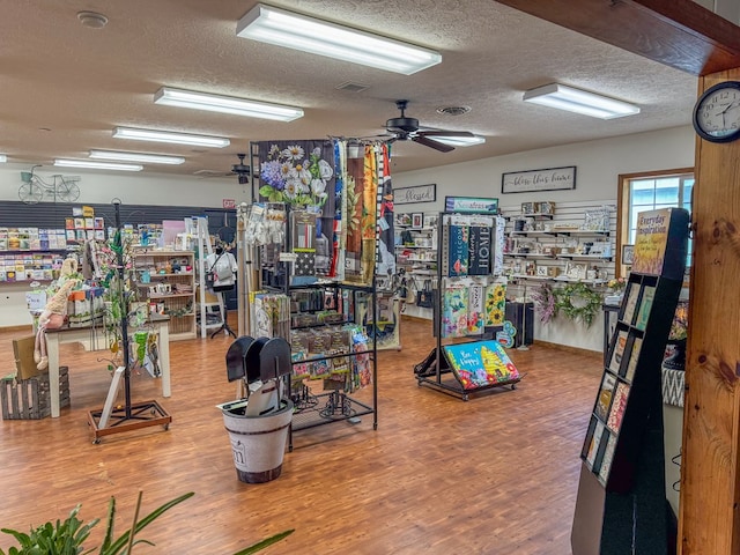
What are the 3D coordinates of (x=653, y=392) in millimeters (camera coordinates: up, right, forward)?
(-506, 1249, 2207)

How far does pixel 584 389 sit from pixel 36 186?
31.0 ft

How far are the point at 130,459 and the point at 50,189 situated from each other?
24.4 feet

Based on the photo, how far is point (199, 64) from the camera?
374cm

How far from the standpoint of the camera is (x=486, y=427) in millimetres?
4262

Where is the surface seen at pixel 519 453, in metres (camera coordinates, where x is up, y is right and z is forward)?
(-1.31, 1.12, 3.74)

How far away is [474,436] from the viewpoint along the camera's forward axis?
4.07m

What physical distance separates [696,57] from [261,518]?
304cm

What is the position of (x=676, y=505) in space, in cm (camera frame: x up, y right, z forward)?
(-111, 149, 243)

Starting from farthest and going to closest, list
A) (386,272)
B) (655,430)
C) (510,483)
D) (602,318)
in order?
(602,318)
(386,272)
(510,483)
(655,430)

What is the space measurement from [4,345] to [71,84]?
5.13m

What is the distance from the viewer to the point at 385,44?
3.25 meters

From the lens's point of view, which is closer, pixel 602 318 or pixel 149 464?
pixel 149 464

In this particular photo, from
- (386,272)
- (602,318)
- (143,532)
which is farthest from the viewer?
(602,318)

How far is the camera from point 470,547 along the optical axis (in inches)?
102

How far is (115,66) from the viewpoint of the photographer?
380 cm

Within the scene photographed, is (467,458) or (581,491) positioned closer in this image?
(581,491)

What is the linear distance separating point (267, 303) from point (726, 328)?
9.13 feet

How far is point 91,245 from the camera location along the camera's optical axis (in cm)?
464

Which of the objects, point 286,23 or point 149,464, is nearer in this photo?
point 286,23

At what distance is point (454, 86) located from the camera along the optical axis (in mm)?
4297

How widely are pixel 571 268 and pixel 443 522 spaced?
16.8 ft

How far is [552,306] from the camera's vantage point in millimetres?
7219
